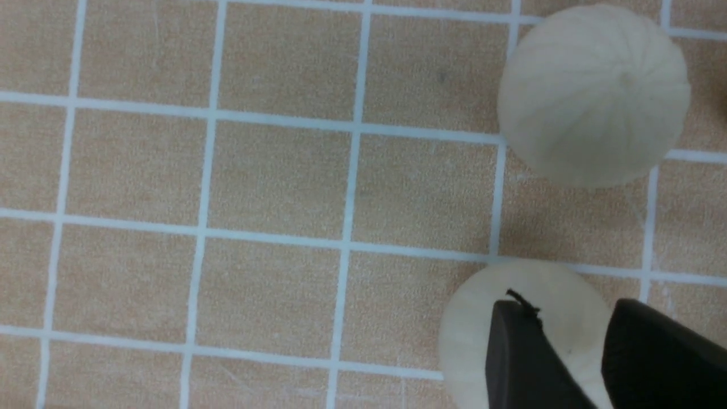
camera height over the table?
approximately 168 millimetres
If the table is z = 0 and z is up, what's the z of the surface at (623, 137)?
approximately 33 millimetres
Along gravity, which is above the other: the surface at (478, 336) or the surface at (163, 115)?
the surface at (478, 336)
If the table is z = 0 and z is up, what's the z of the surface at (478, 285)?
approximately 18 millimetres
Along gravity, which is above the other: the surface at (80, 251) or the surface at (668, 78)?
the surface at (668, 78)
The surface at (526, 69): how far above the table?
approximately 27 millimetres
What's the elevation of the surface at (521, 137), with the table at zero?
approximately 22 millimetres
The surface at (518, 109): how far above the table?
approximately 25 millimetres
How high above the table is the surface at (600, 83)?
approximately 37 millimetres
